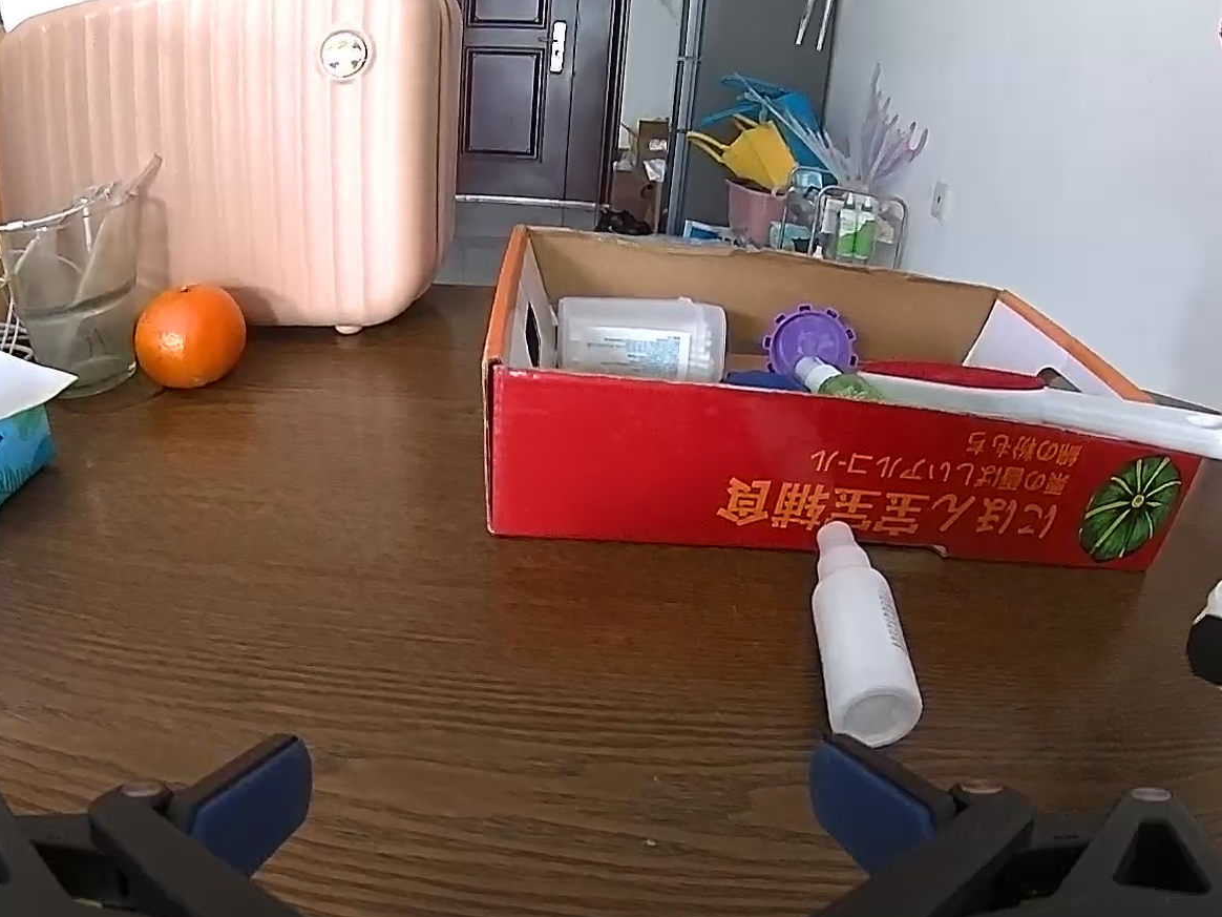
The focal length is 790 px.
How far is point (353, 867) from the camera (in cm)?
18.0
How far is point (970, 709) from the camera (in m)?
0.24
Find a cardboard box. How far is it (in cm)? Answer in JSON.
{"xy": [587, 457], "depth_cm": 27.4}
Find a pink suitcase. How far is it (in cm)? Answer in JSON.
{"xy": [295, 82], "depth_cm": 35.5}
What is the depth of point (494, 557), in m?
0.29
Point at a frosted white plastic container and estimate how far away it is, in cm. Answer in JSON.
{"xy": [633, 338], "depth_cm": 37.8}
